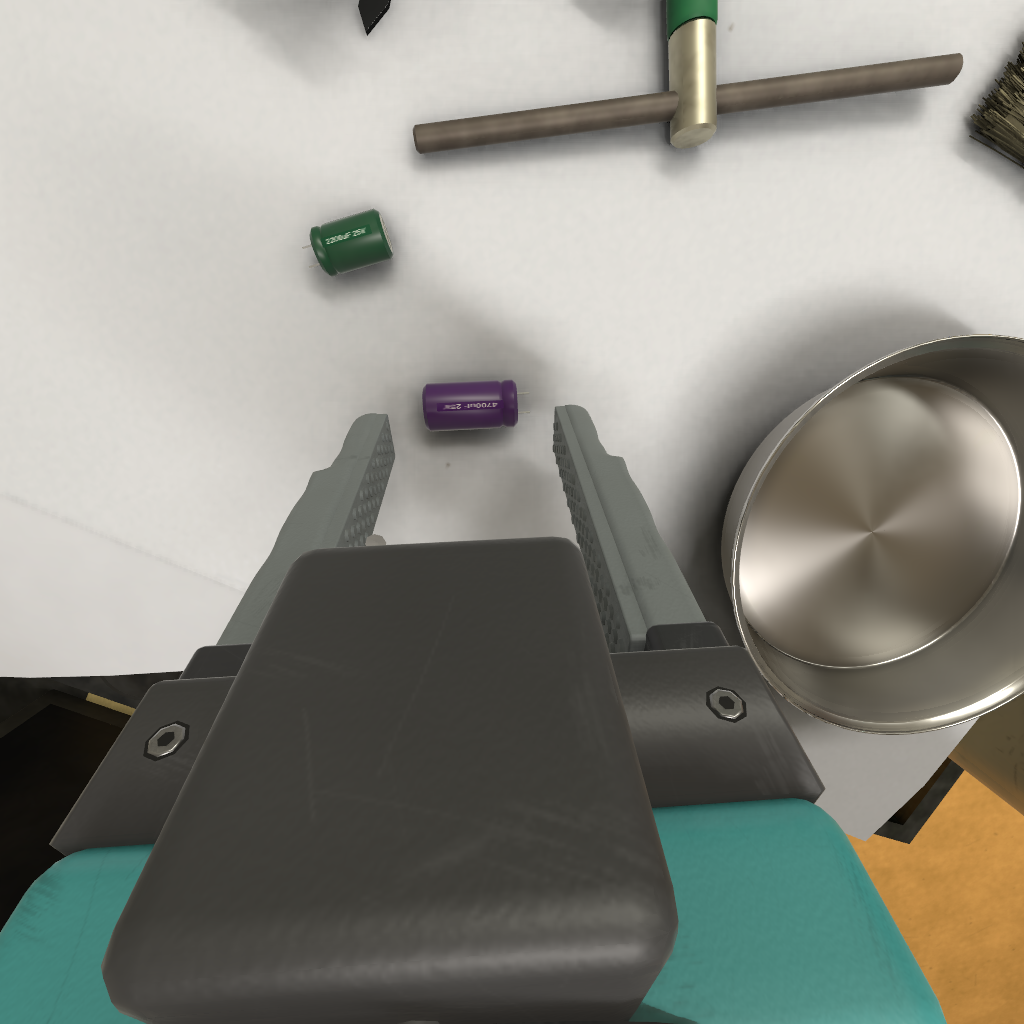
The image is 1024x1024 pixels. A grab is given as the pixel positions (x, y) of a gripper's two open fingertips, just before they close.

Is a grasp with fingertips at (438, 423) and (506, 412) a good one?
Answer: No

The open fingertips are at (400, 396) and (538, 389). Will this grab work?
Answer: Yes

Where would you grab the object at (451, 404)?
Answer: [[468, 351], [472, 455]]

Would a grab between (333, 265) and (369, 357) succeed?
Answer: No

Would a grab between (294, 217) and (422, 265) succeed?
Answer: Yes

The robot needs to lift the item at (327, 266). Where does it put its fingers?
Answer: [[338, 192], [374, 303]]

